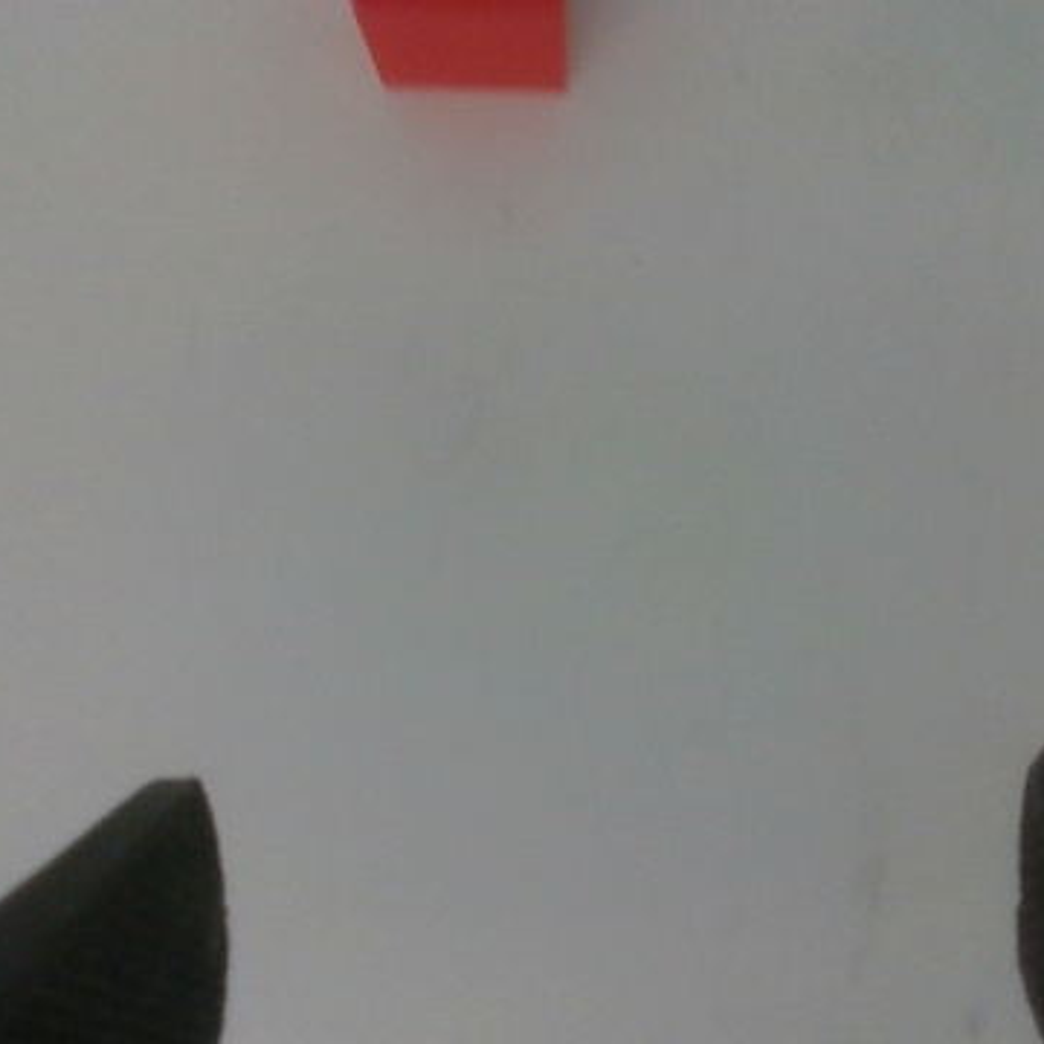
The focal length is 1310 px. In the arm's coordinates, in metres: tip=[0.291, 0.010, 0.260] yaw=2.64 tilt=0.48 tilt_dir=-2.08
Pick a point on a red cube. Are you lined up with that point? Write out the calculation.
Red cube: pixel (445, 42)
Spot straight below the gripper: (617, 716)
Gap right in the image: about -0.035 m
Gap up in the image: about 0.168 m
Image right, in the arm's axes = (cos(yaw), sin(yaw)) = (cos(2.64), sin(2.64)) = (-0.877, 0.481)
Image up, in the arm's axes = (-sin(yaw), cos(yaw)) = (-0.481, -0.877)
Move = gap right * image right + gap up * image up = -0.035 * (-0.877, 0.481) + 0.168 * (-0.481, -0.877) = (-0.050, -0.164) m
Goal = tip + move = (0.291, 0.010) + (-0.050, -0.164) = (0.241, -0.154) m
Length of the move = sqrt((-0.050)^2 + (-0.164)^2) = 0.171 m
Lined up (within 0.02 m)? 0.171 >= 0.02, so no
